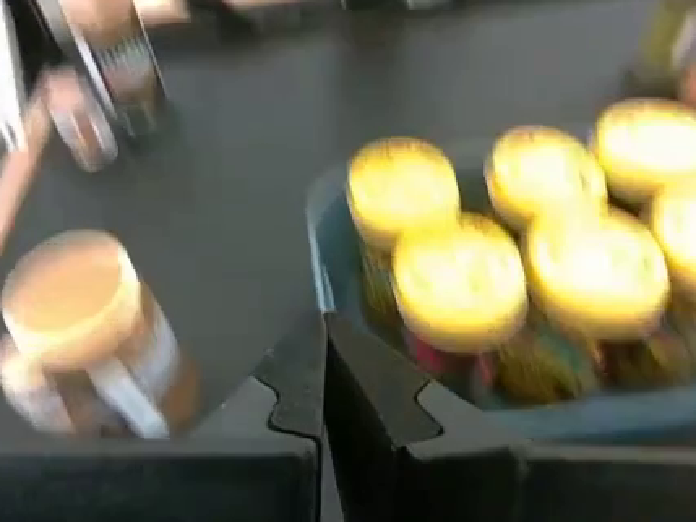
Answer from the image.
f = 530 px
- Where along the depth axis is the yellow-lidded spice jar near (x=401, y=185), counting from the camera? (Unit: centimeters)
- 24.1 centimeters
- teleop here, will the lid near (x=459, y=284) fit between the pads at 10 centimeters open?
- Yep
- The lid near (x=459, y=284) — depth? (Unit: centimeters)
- 20.3 centimeters
